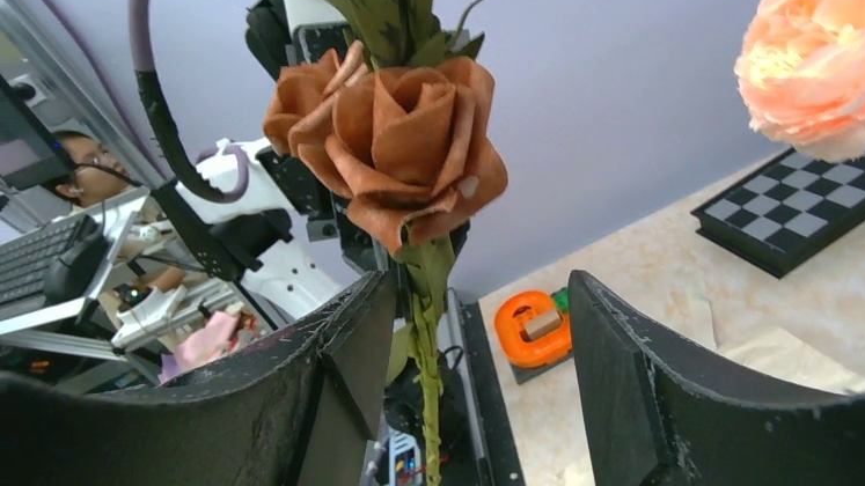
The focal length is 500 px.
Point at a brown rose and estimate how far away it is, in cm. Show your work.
Pixel: (387, 138)
Edge pixels: (378, 72), (395, 252)
Apparent size = sqrt((395 - 378)^2 + (252 - 72)^2) = 181 px
Actual size ≈ 4.5 cm
Depth = focal length * actual size / apparent size = 500 * 4.5 / 181 = 12.4 cm
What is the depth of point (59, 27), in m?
0.636
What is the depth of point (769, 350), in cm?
52.7
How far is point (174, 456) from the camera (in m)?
0.050
